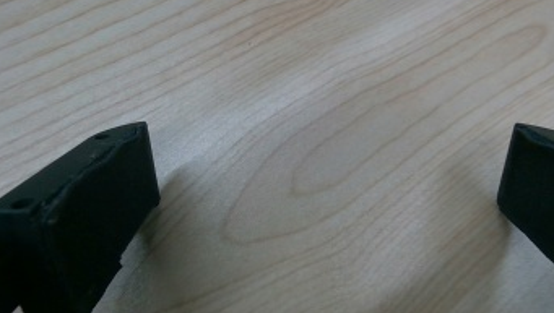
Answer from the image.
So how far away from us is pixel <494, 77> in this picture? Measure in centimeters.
11.3 cm
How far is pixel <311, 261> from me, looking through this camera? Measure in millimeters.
98 mm
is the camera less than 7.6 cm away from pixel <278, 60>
no
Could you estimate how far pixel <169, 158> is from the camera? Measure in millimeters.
110 mm
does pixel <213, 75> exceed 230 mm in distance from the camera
no
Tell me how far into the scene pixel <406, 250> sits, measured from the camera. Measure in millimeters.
97 mm
